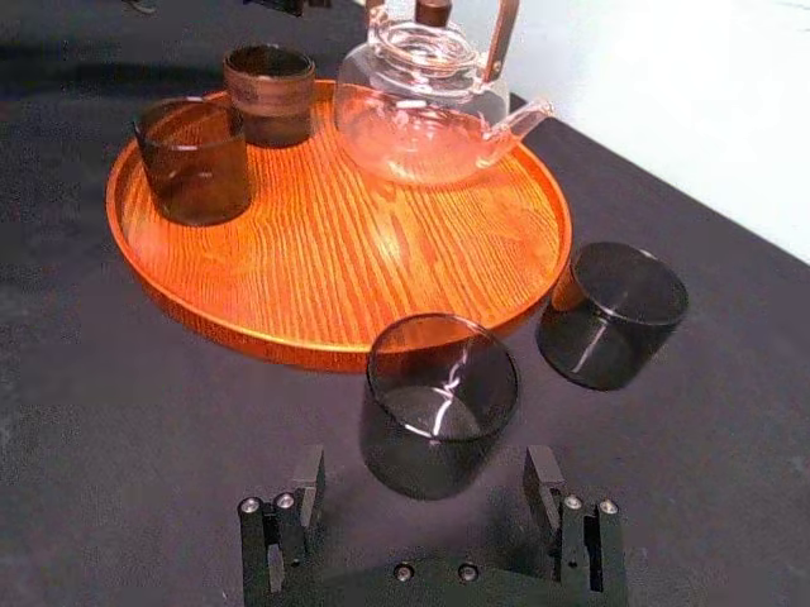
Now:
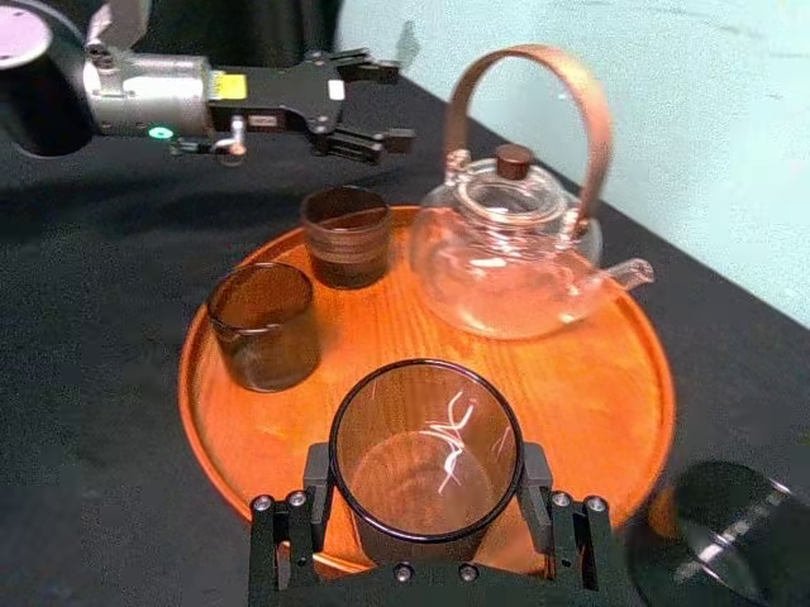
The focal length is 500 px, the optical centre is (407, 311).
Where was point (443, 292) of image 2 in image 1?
[368, 143]
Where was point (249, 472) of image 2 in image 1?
[193, 287]
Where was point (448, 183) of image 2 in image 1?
[370, 41]
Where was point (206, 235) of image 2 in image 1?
[115, 101]
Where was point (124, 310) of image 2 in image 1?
[30, 162]
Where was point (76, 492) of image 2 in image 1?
[5, 310]
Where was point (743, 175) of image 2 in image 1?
[628, 53]
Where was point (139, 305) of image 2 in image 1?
[48, 158]
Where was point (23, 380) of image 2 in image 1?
out of view
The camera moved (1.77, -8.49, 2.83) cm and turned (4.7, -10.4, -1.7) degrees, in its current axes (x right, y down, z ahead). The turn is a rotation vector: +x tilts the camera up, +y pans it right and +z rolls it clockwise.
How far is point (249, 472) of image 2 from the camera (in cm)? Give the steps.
In image 1: (193, 287)
Lens distortion: small
Corrected for the turn = (193, 287) rotated by (-4.7, 10.4, 1.7) degrees = (294, 324)
Parallax in y = 324 − 472 = -148 px
Pixels from centre = 324 − 311 = 13 px
Depth = (focal length × move down − pixels from centre × move ahead) / parallax = (500 × (-8.49) − 13 × 2.83) / (-148) = (-4245 − 36.79) / (-148) = -4281.79 / (-148) = 28.9 cm
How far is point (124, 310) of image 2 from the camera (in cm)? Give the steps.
In image 1: (30, 162)
Lens distortion: small
Corrected for the turn = (30, 162) rotated by (-4.7, 10.4, 1.7) degrees = (165, 210)
Parallax in y = 210 − 310 = -100 px
Pixels from centre = 210 − 311 = -101 px
Depth = (focal length × move down − pixels from centre × move ahead) / parallax = (500 × (-8.49) − (-101) × 2.83) / (-100) = (-4245 − (-285.83)) / (-100) = -3959.17 / (-100) = 39.6 cm
